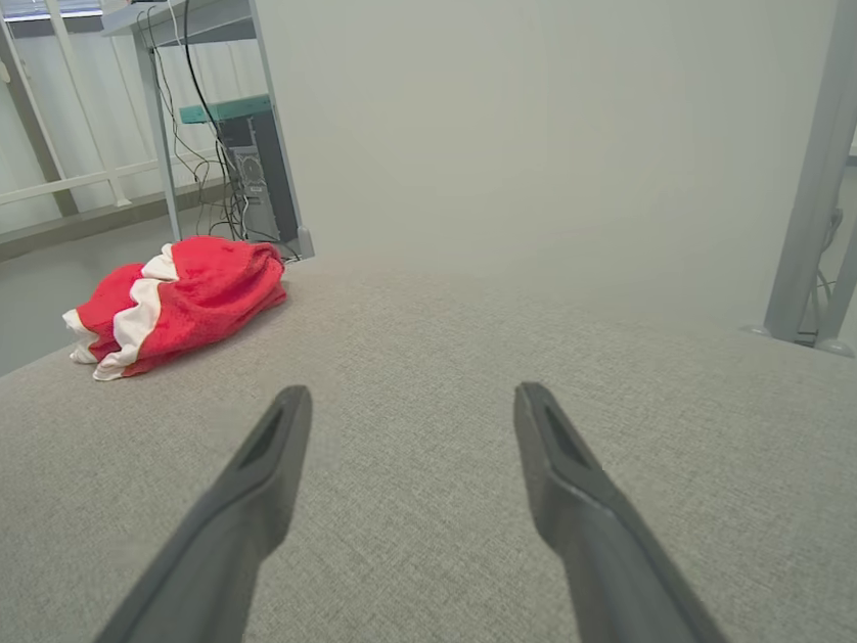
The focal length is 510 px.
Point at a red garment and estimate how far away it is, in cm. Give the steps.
Location: (172, 306)
Edge pixels: (79, 340), (279, 256)
Size in the image = √((279 − 79)² + (340 − 256)²) = 217 px
Physical size ≈ 17.1 cm
Depth = focal length × physical size ÷ size in the image = 510 × 17.1 ÷ 217 = 40.2 cm
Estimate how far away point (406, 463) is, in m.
0.255
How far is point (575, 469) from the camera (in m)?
0.085
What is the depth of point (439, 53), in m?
0.769
